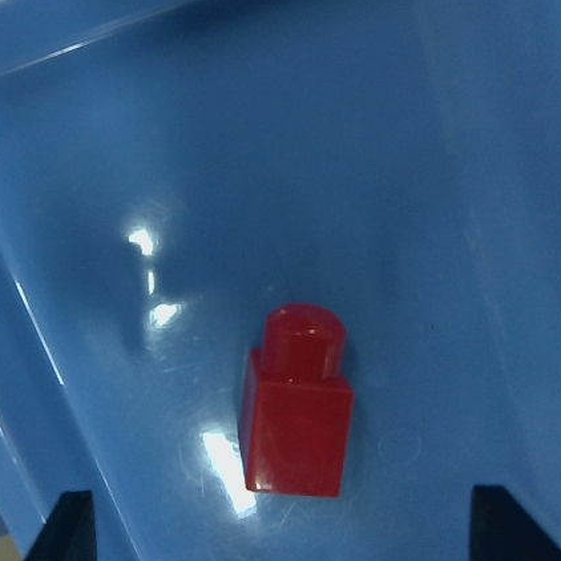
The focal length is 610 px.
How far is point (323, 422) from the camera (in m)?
0.186
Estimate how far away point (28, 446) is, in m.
0.188
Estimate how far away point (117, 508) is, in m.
0.214
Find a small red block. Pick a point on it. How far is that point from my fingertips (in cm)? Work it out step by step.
Where the fingertips would meet: pixel (278, 502), depth ≈ 16.0 cm
Small red block: pixel (299, 402), depth ≈ 18.4 cm
Ahead = object depth − fingertip depth = 18.4 − 16.0 = 2.4 cm
Right of the fingertips ≈ 0.8 cm
Down from the fingertips ≈ -2.1 cm
Straight-line distance = √(ahead² + right² + down²) = √(2.4² + 0.8² + (-2.1)²) = 3.3 cm
